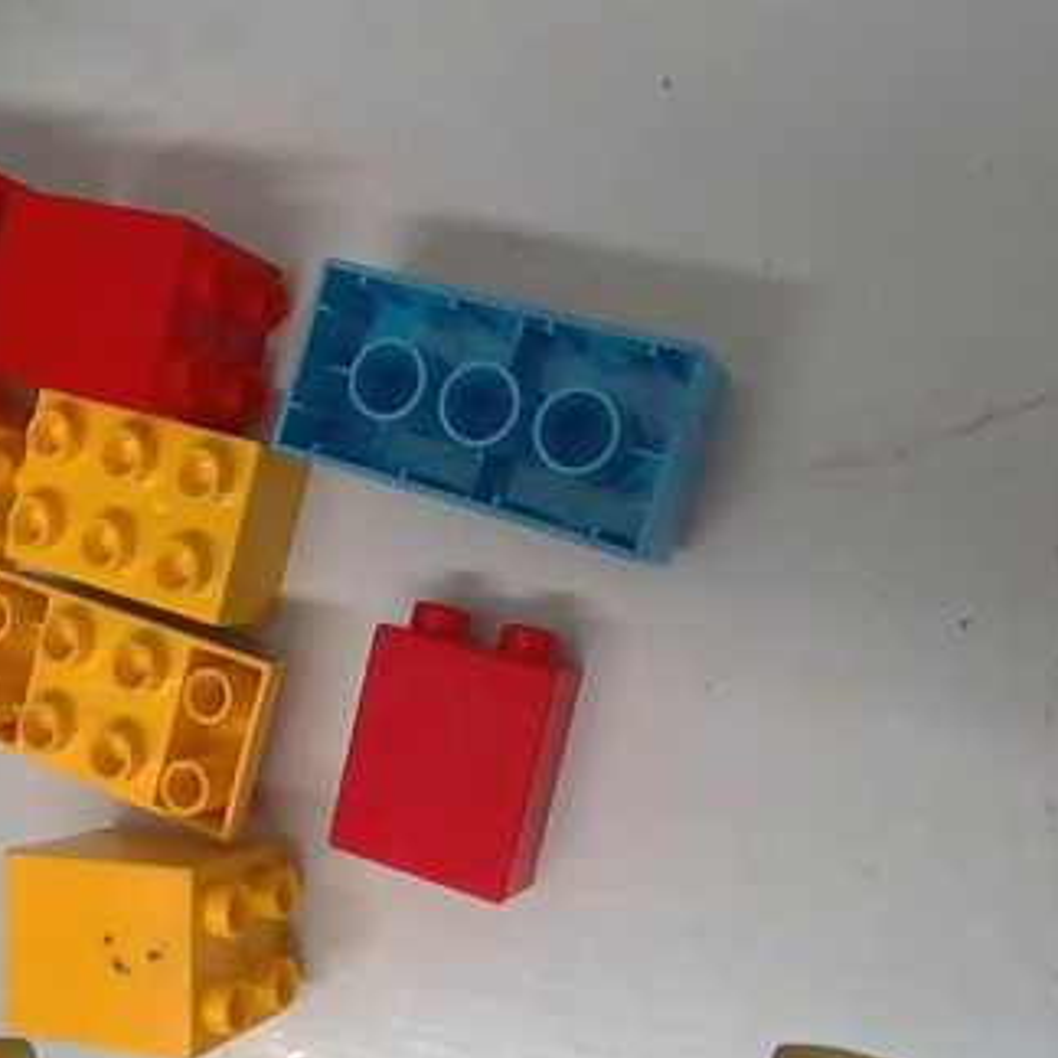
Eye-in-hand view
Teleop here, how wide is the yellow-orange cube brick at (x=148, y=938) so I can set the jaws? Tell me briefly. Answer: That'd be about 0.050 m.
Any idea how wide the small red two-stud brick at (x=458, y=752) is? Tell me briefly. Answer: Approximately 0.033 m.
